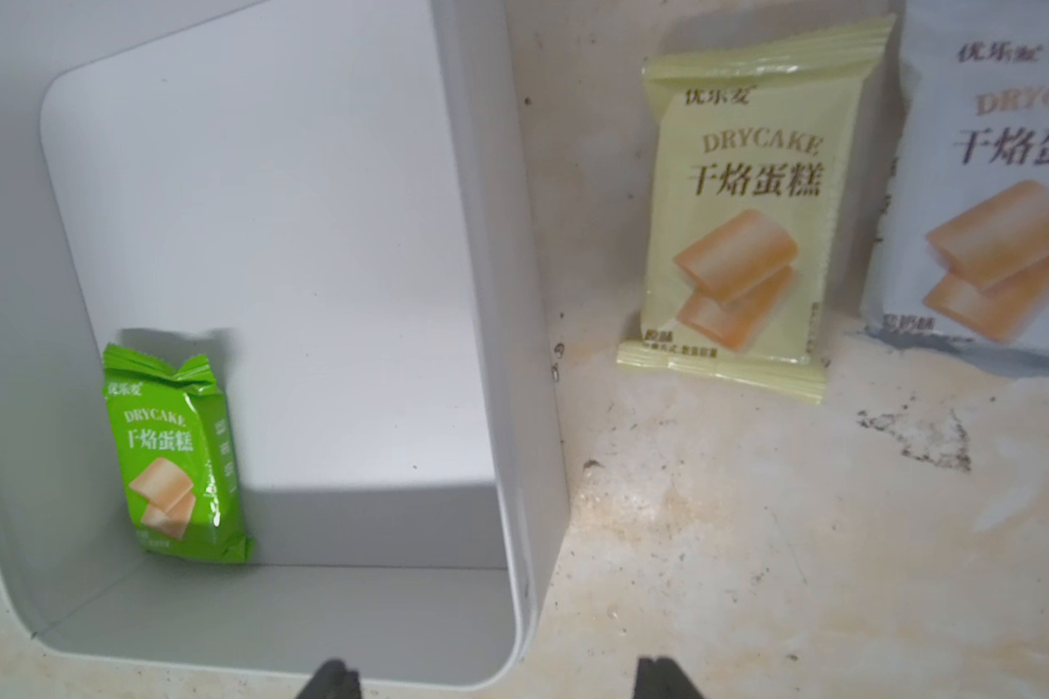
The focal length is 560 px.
Operator: Taking x as the pixel column, increasing rightward, which object would argmin over x return: the green cookie packet @ [166, 406] or the pale yellow packet @ [757, 109]?
Robot: the green cookie packet
Operator: Which way, left or right, should the robot turn its wrist to bring the white packet @ [1045, 36] to the middle of the picture?
Robot: right
Operator: Does nudging the pale yellow packet @ [757, 109] on its right side, as the camera sees it, move it farther or closer, relative to the green cookie packet @ [166, 406]?
Robot: closer
Operator: Suppose the image is cut in two down the middle and only the right piece is saved. Is the part of the white storage box @ [188, 133] in the saved piece?
Robot: no
